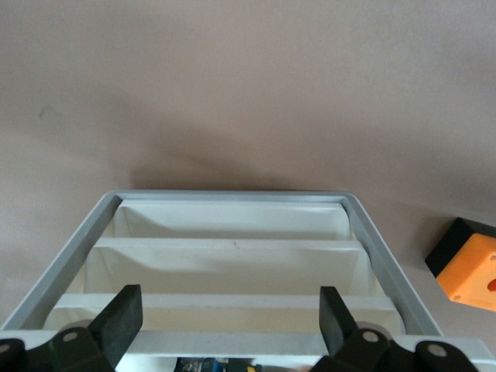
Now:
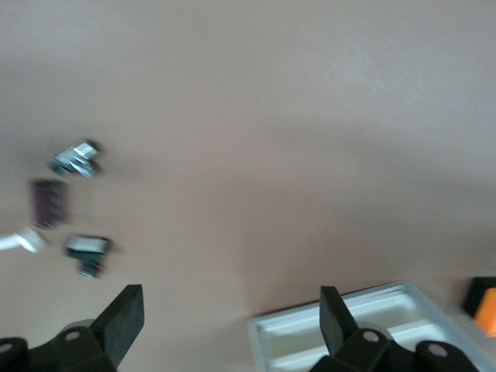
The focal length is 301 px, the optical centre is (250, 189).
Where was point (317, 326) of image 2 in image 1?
[203, 222]
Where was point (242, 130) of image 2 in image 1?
out of view
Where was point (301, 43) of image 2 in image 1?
out of view
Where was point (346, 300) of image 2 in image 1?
[254, 196]
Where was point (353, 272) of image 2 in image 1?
[274, 157]
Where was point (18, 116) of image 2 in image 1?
out of view
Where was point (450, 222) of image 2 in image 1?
[446, 111]
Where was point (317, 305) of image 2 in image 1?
[210, 193]
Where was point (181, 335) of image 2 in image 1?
[19, 189]
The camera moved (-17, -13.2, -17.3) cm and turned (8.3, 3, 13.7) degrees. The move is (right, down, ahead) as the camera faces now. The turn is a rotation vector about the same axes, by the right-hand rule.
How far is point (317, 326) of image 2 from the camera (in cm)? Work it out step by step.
Same point in image 1: (203, 222)
Lens distortion: small
With the camera's turn undone = (203, 222) rotated by (-8.3, -3, -13.7) degrees = (200, 280)
Parallax in x = 200 − 317 = -117 px
Pixels from centre = 200 − 250 = -50 px
Depth = (focal length × move right − pixels from centre × move ahead) ÷ parallax = (301 × (-17) − (-50) × (-17.3)) ÷ (-117) = (-5117 − 865) ÷ (-117) = -5982 ÷ (-117) = 51.1 cm
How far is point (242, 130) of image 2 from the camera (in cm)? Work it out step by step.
Same point in image 1: out of view, so can't triangulate
Estimated depth ≈ 40.4 cm
